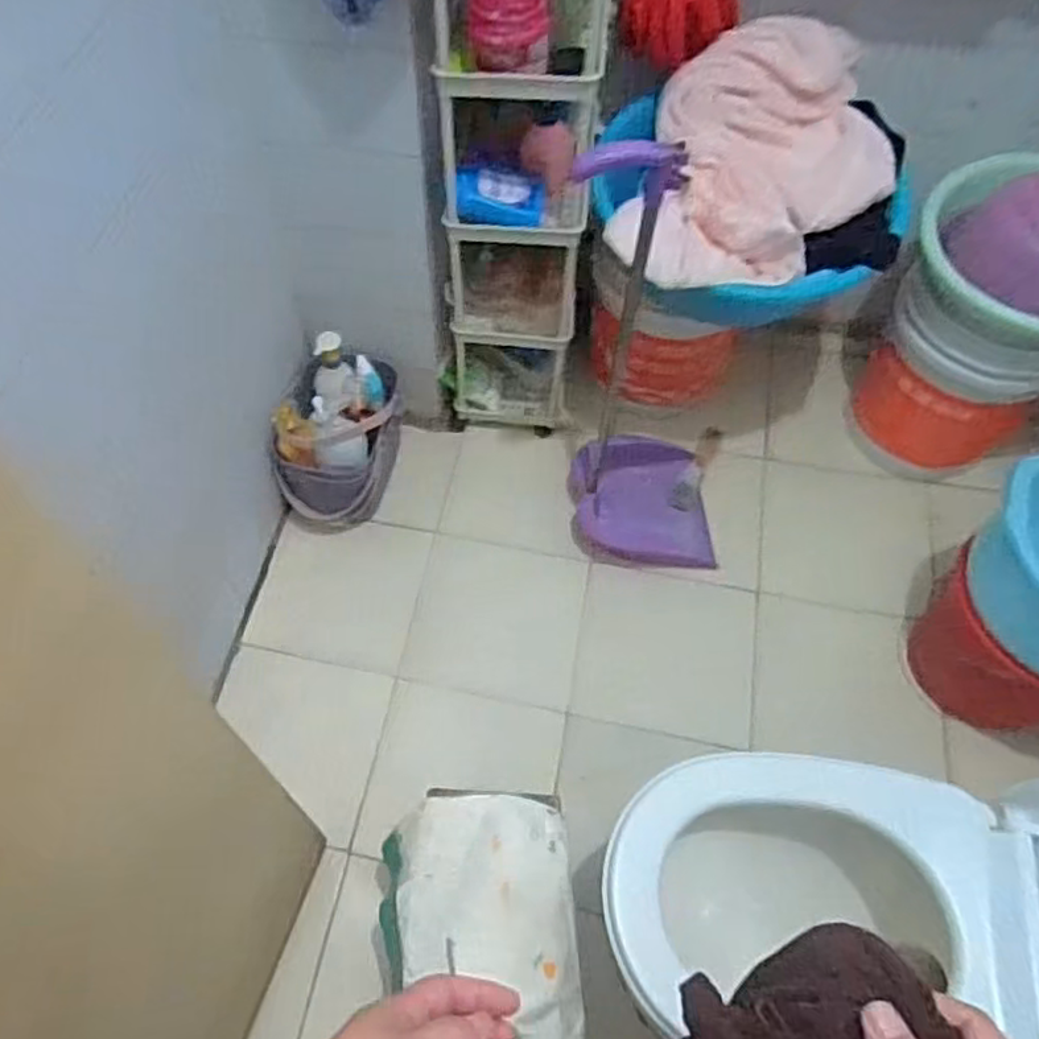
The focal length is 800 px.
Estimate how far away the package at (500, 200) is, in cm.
117.9
